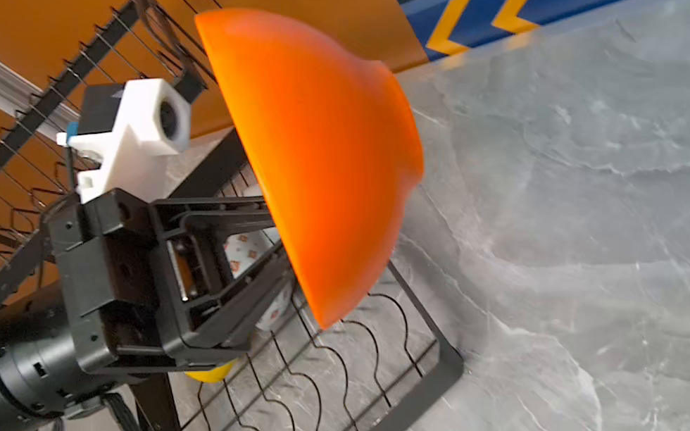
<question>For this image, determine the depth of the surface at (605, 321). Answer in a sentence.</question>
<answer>From where the picture was taken, the surface at (605, 321) is about 35 centimeters away.</answer>
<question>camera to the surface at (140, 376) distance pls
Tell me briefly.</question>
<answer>The surface at (140, 376) sits 22 centimeters from the camera.</answer>
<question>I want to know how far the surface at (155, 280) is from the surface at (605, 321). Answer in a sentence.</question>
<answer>The direct distance between the surface at (155, 280) and the surface at (605, 321) works out to 32 centimeters.</answer>
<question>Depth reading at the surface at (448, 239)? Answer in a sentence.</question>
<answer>The camera is separated from the surface at (448, 239) by 46 centimeters.</answer>
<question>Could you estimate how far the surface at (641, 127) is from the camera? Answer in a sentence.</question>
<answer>Looking through the camera, the surface at (641, 127) is about 40 centimeters away.</answer>
